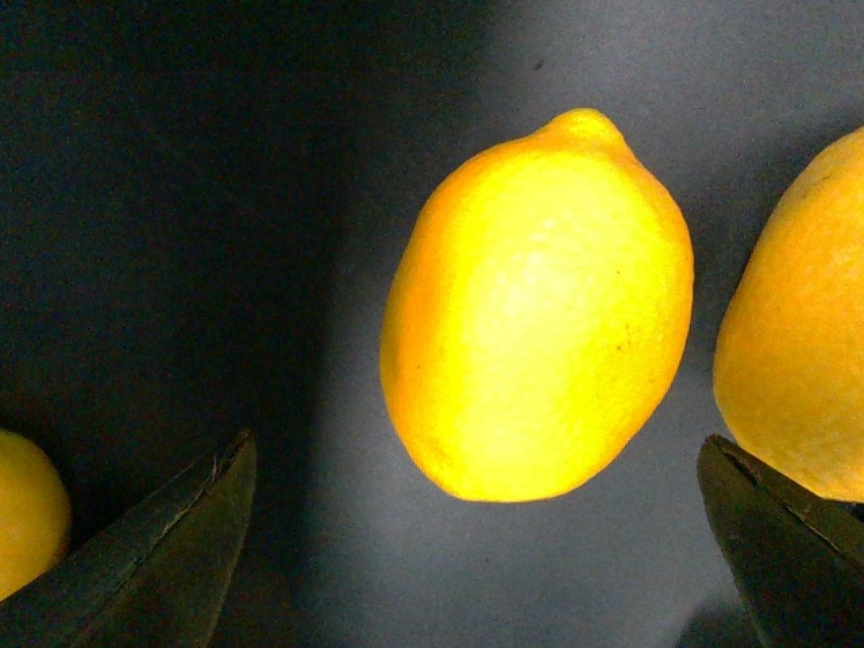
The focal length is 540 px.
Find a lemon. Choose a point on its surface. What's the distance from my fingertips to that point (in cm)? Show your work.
Where the fingertips would meet: pixel (474, 451), depth ≈ 10.0 cm
Lemon: pixel (540, 311), depth ≈ 9.2 cm
Ahead = object depth - fingertip depth = 9.2 - 10.0 = -0.8 cm
Right of the fingertips ≈ 1.1 cm
Down from the fingertips ≈ -2.6 cm
Straight-line distance = sqrt(ahead^2 + right^2 + down^2) = sqrt((-0.8)^2 + 1.1^2 + (-2.6)^2) = 2.9 cm
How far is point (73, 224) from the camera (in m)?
0.187
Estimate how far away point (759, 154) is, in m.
0.127
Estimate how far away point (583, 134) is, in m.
0.106
